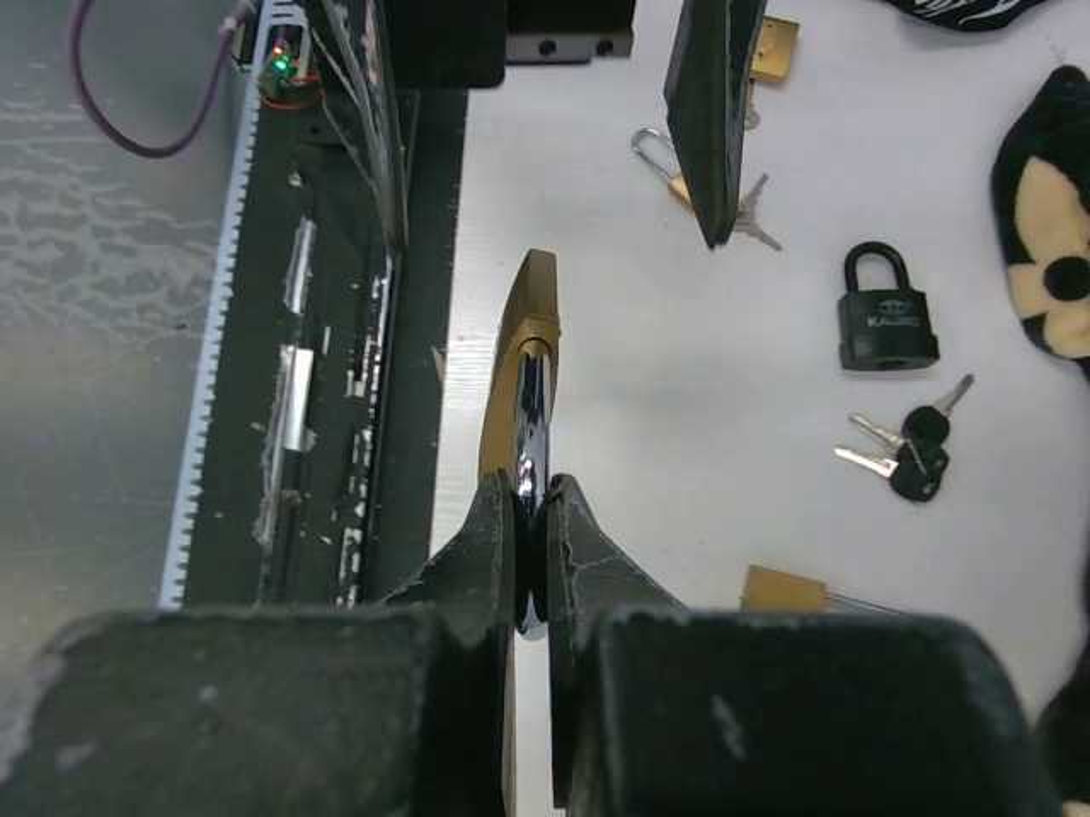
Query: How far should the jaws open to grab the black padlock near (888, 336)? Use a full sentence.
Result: A gripper closing on the black padlock near (888, 336) needs an opening of about 5.3 centimeters.
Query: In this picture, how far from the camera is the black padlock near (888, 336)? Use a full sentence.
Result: In this image, the depth of the black padlock near (888, 336) is roughly 41.4 centimeters.
